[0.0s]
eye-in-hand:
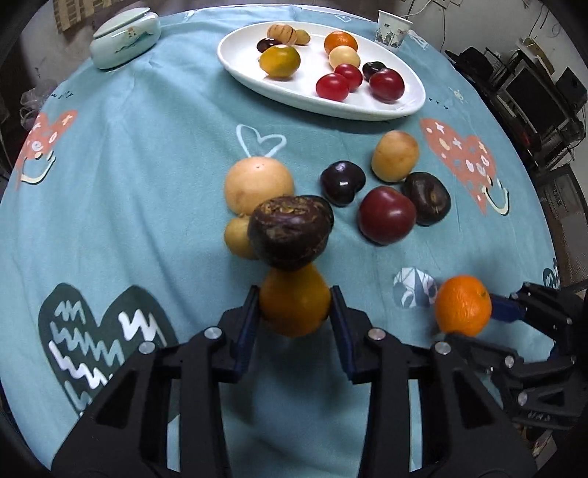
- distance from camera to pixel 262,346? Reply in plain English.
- By my estimate, pixel 262,346 is 0.120 m from the camera.
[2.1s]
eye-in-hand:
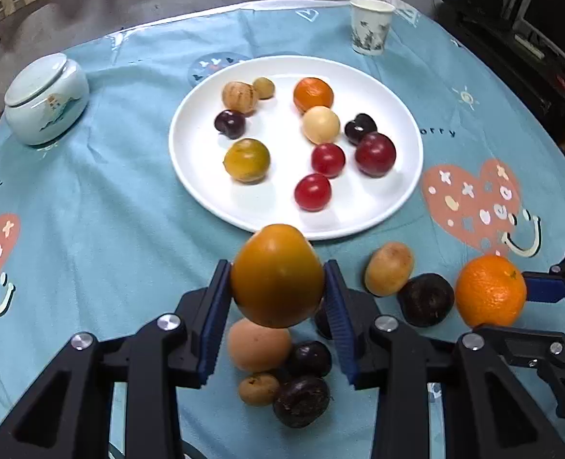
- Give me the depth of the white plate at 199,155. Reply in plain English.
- Measured from the camera, the white plate at 199,155 is 0.275 m away.
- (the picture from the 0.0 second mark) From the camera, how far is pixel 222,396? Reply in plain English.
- The image puts pixel 222,396 at a depth of 0.104 m.
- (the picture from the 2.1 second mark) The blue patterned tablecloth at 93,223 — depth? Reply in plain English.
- The image puts the blue patterned tablecloth at 93,223 at a depth of 0.249 m.
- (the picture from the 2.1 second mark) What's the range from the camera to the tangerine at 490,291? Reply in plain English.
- In camera coordinates, the tangerine at 490,291 has a depth of 0.120 m.
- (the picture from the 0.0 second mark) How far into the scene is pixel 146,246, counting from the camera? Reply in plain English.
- Pixel 146,246 sits 0.128 m from the camera.
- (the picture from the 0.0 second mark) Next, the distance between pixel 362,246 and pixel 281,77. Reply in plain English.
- Measured point to point, pixel 362,246 and pixel 281,77 are 0.188 m apart.
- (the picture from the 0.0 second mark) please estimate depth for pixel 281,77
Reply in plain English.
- The camera depth at pixel 281,77 is 0.195 m.
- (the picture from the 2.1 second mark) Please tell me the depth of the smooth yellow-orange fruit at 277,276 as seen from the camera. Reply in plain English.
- The distance between the lens and the smooth yellow-orange fruit at 277,276 is 0.105 m.
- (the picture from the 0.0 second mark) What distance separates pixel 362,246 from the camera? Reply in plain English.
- Pixel 362,246 appears at a camera distance of 0.154 m.
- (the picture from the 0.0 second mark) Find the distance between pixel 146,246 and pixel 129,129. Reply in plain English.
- Measured in 3D, the distance from pixel 146,246 to pixel 129,129 is 0.130 m.
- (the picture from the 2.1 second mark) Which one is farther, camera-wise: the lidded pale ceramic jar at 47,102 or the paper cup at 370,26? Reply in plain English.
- For the lidded pale ceramic jar at 47,102 versus the paper cup at 370,26, the deeper object is the paper cup.
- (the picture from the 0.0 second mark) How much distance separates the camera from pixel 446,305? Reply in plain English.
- Pixel 446,305 sits 0.111 m from the camera.
